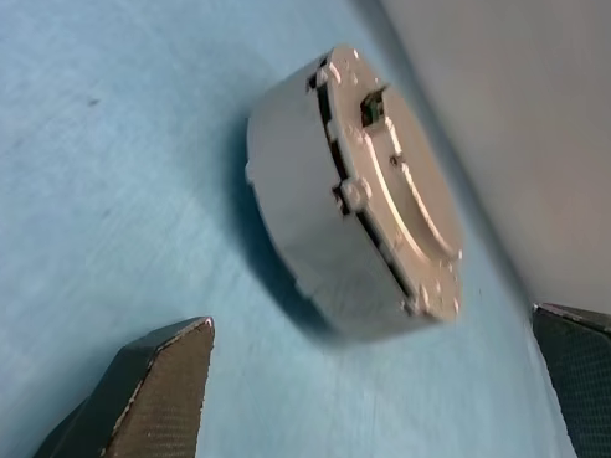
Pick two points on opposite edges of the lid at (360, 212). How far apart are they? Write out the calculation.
Physical size ≈ 8.6 cm
Edges: (296, 71), (414, 330)
Apparent size = √((414 - 296)² + (330 - 71)²) = 285 px
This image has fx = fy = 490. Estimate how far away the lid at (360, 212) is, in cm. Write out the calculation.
Depth = focal length × physical size / apparent size = 490 × 8.6 / 285 = 14.8 cm
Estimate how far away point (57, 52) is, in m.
0.12
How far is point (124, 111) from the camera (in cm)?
12.9
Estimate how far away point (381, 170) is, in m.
0.14
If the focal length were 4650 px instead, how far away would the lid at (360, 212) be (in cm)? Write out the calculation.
Depth = focal length × physical size / apparent size = 4650 × 8.6 / 285 = 140.3 cm
